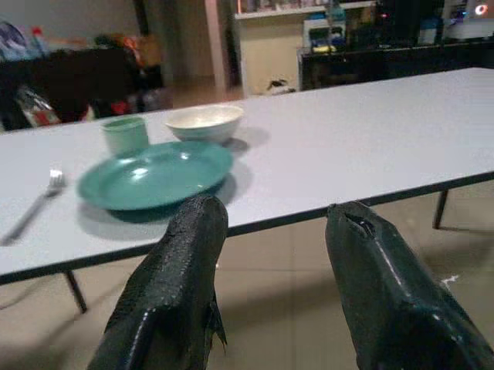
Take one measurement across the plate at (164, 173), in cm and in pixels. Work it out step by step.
True size ≈ 21.5 cm
Endpoints: (85, 200), (229, 152)
Size in the image = √((229 - 85)² + (200 - 152)²) = 152 px
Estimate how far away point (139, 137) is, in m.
0.54
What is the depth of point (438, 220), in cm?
123.8
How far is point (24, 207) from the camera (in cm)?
44.9
